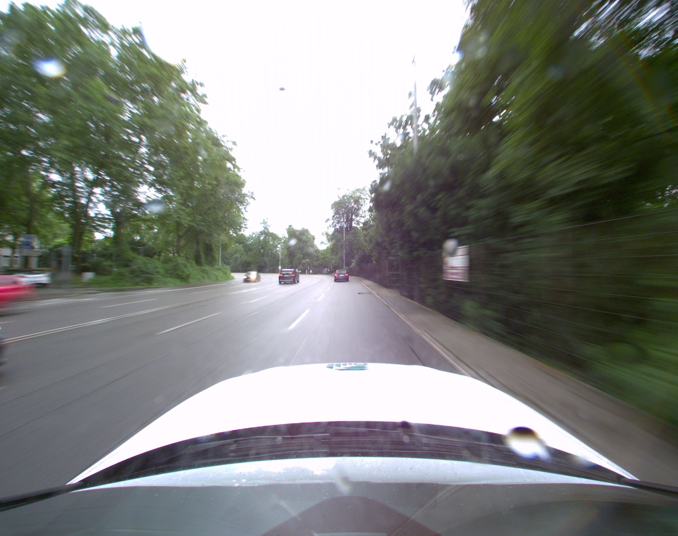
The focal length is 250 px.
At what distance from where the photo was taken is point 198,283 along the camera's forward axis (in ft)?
106

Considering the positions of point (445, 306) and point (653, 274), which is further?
point (445, 306)

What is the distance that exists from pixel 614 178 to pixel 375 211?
7.98 metres

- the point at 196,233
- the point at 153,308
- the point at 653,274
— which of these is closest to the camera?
the point at 653,274

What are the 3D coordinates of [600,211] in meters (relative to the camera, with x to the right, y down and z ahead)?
(5.90, -1.26, 5.82)

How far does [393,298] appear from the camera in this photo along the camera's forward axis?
461 inches

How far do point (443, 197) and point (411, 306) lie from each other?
13.1 feet

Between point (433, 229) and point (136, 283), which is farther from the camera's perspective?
point (136, 283)

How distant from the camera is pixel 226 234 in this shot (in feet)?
148

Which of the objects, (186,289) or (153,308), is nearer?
(153,308)

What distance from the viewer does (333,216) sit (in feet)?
174

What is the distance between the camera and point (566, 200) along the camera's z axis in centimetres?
602

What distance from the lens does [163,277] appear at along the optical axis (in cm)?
2837

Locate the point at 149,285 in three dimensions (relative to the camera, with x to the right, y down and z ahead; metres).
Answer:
(-19.10, 1.82, 24.95)

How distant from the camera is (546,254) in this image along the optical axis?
4.50 metres

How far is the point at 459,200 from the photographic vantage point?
779 centimetres

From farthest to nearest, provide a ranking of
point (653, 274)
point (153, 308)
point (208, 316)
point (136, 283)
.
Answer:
point (136, 283)
point (153, 308)
point (208, 316)
point (653, 274)

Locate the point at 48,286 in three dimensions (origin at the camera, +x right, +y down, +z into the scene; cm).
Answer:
(-1154, 78, 993)

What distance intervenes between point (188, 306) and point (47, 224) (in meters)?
52.0

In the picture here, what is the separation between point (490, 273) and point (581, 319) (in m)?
2.92

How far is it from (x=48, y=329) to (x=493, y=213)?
465 inches

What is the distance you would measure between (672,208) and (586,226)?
4517 mm

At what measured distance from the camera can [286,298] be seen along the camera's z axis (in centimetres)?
1331
